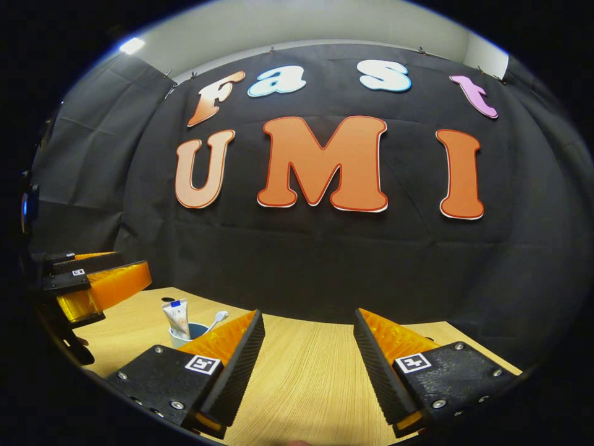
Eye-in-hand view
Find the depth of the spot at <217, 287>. The camera is 60.9 centimetres from the spot at <217, 287>.
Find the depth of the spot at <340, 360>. The camera is 35.7 centimetres from the spot at <340, 360>.
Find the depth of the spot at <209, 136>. The camera is 64.5 centimetres from the spot at <209, 136>.
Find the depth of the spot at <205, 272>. The camera is 62.9 centimetres from the spot at <205, 272>.
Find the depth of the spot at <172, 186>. The camera is 71.5 centimetres from the spot at <172, 186>.
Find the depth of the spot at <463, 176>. The camera is 34.8 centimetres from the spot at <463, 176>.
